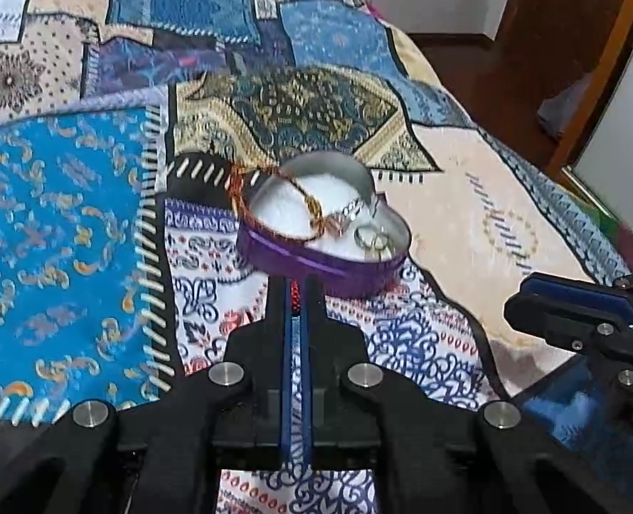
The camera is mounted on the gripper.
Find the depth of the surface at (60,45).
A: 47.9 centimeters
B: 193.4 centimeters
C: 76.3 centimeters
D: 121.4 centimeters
A: 47.9 centimeters
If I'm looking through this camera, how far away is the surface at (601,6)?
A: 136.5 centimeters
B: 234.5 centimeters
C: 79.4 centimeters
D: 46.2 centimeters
A: 136.5 centimeters
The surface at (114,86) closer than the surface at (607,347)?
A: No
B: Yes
A: No
